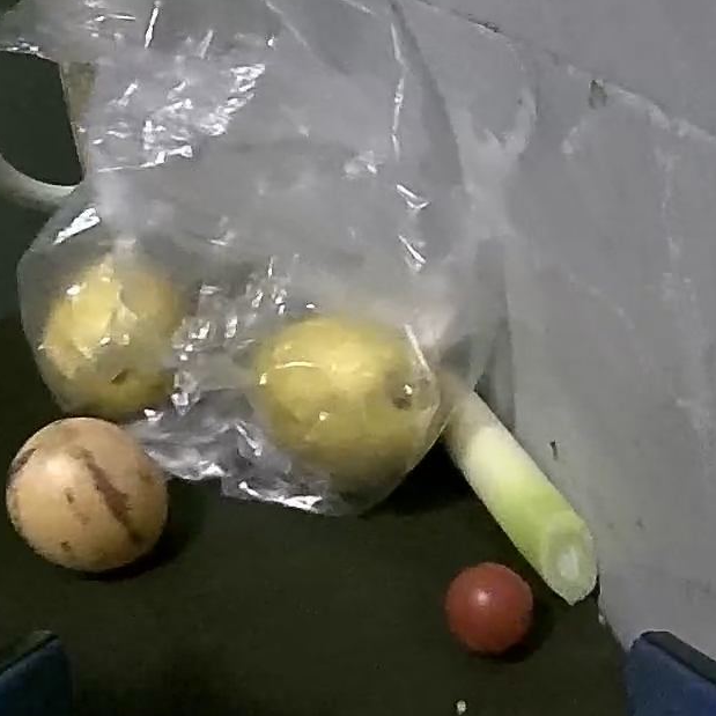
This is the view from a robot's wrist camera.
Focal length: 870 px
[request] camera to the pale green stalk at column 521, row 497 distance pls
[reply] 25.1 cm
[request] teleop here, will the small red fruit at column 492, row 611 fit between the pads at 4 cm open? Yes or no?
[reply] Yes
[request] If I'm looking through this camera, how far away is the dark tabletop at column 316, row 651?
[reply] 23.8 cm
